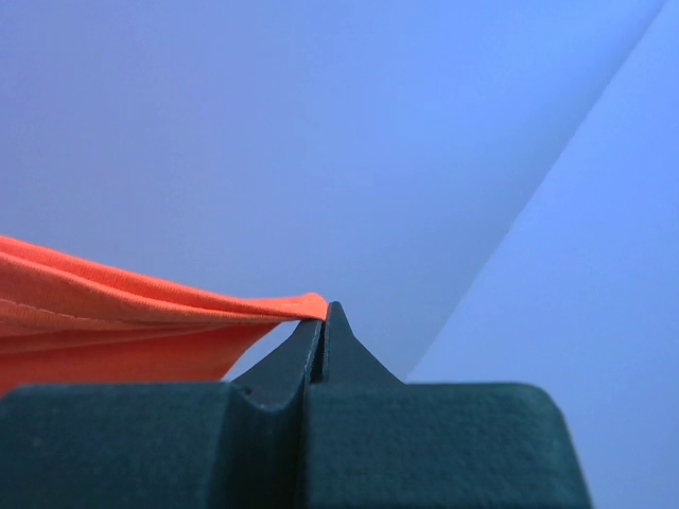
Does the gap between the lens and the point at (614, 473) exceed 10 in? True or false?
true
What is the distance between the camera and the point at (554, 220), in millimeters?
The depth is 577 mm.
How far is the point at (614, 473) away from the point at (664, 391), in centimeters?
That's roughly 12.7 cm.
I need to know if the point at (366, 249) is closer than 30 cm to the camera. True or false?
false
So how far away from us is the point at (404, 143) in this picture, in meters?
Close to 0.531 m.
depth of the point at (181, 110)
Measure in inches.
I'd estimate 18.2 in.
